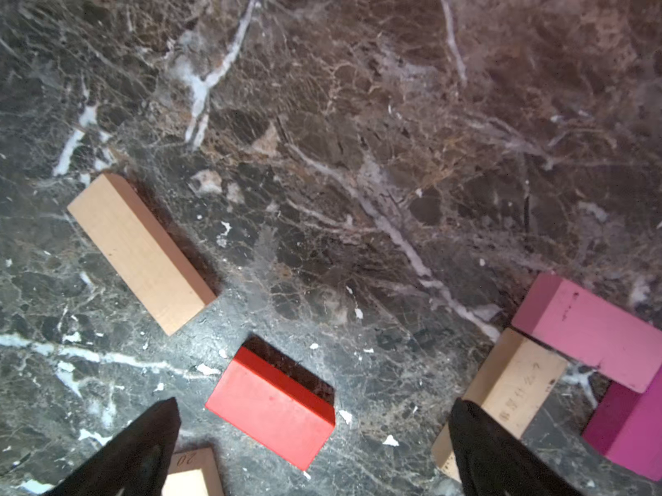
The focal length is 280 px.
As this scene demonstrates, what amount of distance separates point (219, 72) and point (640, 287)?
23.3 cm

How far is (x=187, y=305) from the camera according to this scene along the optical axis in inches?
5.08

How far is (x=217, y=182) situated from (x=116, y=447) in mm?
107

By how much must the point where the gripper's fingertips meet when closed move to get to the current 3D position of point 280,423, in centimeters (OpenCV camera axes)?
(-1.9, 2.9, 4.1)

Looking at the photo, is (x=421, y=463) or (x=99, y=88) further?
(x=421, y=463)

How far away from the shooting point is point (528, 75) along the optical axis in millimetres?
141

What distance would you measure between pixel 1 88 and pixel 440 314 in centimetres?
24.9

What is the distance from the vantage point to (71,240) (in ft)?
0.45

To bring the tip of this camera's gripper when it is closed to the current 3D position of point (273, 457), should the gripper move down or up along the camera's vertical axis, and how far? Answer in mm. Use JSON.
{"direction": "down", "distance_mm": 58}

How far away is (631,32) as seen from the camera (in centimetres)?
14.1

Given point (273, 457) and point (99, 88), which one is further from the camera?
point (273, 457)

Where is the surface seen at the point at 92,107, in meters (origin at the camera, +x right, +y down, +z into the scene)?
(-0.120, -0.066, 0.133)

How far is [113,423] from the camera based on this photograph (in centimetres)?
14.7

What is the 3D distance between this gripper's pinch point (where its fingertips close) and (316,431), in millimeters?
53

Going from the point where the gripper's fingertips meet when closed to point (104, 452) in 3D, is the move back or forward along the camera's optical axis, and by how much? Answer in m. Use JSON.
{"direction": "back", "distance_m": 0.029}

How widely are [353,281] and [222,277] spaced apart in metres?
0.07

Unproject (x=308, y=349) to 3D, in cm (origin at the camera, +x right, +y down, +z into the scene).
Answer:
(-1.3, 5.1, 14.8)

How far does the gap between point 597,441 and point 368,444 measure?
0.12 metres

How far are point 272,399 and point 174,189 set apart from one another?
111 millimetres

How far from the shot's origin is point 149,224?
5.10 inches

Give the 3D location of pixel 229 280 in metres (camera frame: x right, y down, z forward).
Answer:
(-0.054, 0.016, 0.143)

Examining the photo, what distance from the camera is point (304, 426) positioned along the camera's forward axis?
5.34 inches

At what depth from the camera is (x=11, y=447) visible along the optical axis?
0.15m

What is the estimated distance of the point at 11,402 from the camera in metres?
0.14
